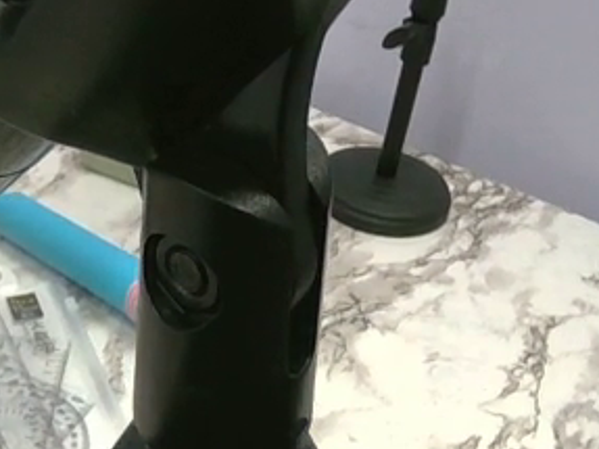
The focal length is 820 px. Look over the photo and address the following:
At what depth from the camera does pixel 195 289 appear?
3.54 inches

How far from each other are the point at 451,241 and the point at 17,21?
23.06 inches

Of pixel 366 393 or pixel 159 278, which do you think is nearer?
pixel 159 278

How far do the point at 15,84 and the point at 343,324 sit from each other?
47.2 cm

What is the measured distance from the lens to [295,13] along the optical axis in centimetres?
7.6

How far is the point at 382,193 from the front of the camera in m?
0.655

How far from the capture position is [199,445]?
10.1 cm

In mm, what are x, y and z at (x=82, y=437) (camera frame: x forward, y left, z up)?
(424, 116, -114)

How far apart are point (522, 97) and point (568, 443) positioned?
0.342m

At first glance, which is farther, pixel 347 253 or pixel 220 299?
pixel 347 253

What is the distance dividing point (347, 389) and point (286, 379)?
1.319 ft

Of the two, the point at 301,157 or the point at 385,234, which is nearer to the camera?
the point at 301,157

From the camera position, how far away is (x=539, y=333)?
563 mm

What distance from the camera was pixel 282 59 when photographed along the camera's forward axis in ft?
0.261

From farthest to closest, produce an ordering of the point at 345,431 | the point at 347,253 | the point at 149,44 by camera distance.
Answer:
the point at 347,253, the point at 345,431, the point at 149,44

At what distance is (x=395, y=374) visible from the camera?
506mm

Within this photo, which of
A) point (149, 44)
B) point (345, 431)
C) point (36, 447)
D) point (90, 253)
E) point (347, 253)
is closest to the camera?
point (149, 44)

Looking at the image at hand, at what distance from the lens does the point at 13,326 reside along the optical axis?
484 millimetres

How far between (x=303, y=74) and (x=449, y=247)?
0.565 m

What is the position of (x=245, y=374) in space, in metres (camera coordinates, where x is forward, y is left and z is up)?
(0.095, 0.006, -0.018)

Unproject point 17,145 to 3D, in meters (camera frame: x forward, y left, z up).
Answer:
(0.099, 0.034, 0.009)

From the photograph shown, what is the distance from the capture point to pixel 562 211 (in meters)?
0.705
